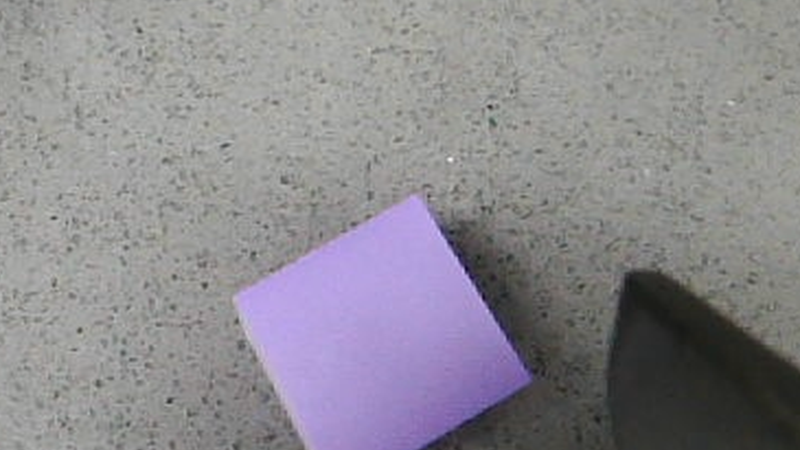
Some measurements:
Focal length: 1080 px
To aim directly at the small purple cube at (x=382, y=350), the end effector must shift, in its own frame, down.
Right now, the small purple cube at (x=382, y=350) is 0.18 meters from the gripper tips.
